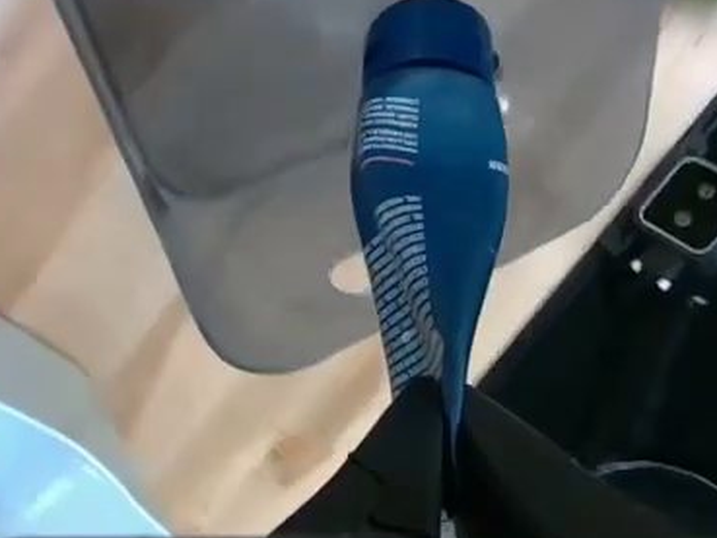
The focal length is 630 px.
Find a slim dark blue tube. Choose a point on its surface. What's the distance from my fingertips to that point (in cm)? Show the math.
Where the fingertips would meet: pixel (442, 407), depth: about 11.0 cm
Slim dark blue tube: pixel (424, 195), depth: about 11.1 cm
Forward = object depth - fingertip depth = 11.1 - 11.0 = 0.1 cm
Right of the fingertips: about -0.3 cm
Down from the fingertips: about -3.7 cm
Straight-line distance = sqrt(forward^2 + right^2 + down^2) = sqrt(0.1^2 + (-0.3)^2 + (-3.7)^2) = 3.7 cm
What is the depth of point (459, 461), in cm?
8.8
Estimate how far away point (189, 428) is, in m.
0.263
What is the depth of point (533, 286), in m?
0.337
